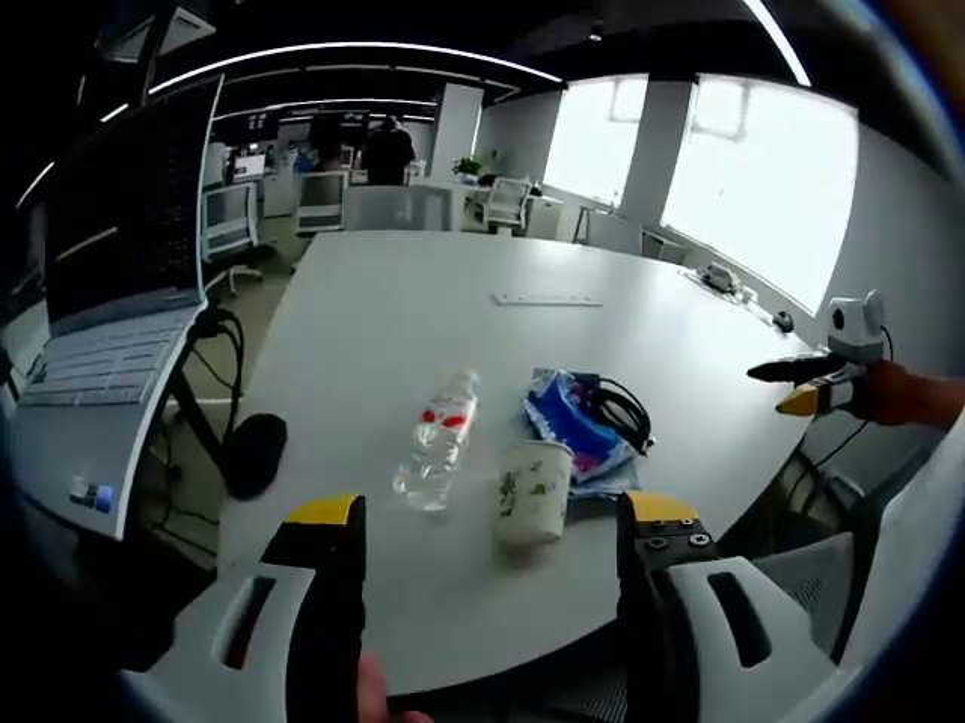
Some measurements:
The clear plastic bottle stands 0.055 meters high.
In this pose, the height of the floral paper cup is 0.066 meters.
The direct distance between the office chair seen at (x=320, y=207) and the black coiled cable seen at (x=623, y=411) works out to 2.567 meters.
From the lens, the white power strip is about 0.676 meters away.
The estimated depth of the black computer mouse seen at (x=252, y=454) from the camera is 0.237 meters.
